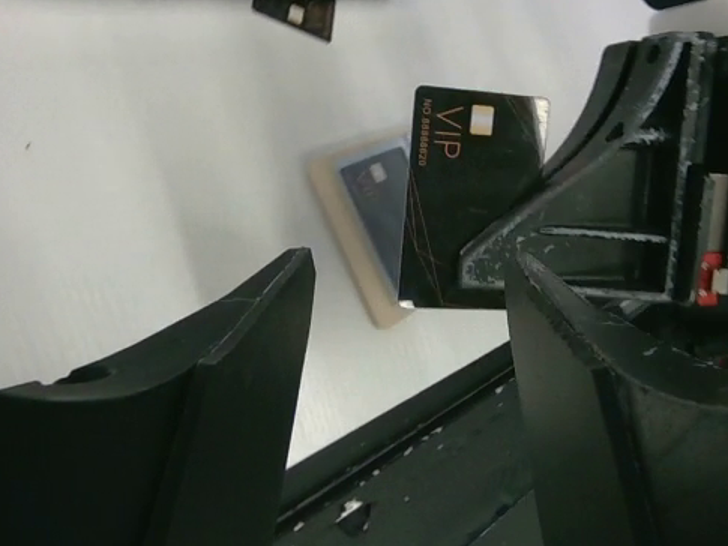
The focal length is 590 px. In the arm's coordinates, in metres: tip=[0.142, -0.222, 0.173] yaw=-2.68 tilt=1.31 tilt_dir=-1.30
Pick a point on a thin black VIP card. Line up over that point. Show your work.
Thin black VIP card: at (476, 161)
Going straight down, the gripper lands at: (207, 339)
Gap right in the picture: about 0.055 m
Gap up in the picture: about 0.056 m
Picture right, in the arm's axes = (cos(yaw), sin(yaw)) = (cos(-2.68), sin(-2.68)) = (-0.895, -0.445)
Picture up, in the arm's axes = (-sin(yaw), cos(yaw)) = (0.445, -0.895)
Move = gap right * picture right + gap up * picture up = 0.055 * (-0.895, -0.445) + 0.056 * (0.445, -0.895) = (-0.024, -0.075) m
New position = tip + move = (0.142, -0.222) + (-0.024, -0.075) = (0.118, -0.297) m
Distance to move = sqrt((-0.024)^2 + (-0.075)^2) = 0.079 m
Lined up before moving (within 0.02 m)? 0.079 >= 0.02, so no
